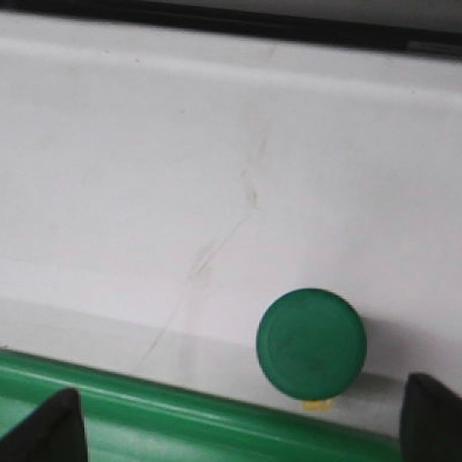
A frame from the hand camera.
the green button at (312, 333) distance from fingertips ... 8.8 centimetres
